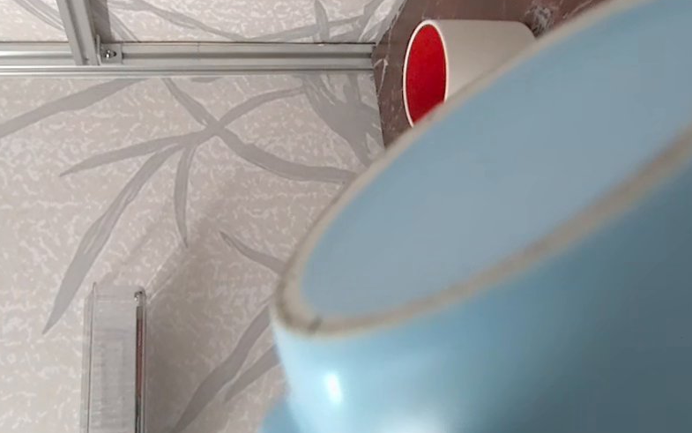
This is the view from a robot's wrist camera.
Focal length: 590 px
### Measure how far pixel (x=286, y=145) and pixel (x=239, y=166) are from each other. Measure in cm. Round it. Tell me briefly.
Best guess: 7 centimetres.

### Pixel (x=239, y=166) — depth? Measure in cm. Round it. Answer in a sentence.
The camera is 81 centimetres from pixel (x=239, y=166).

### quick check: pixel (x=218, y=103) or pixel (x=427, y=81) closer to cam? Answer in a sentence.
The closer one is pixel (x=427, y=81).

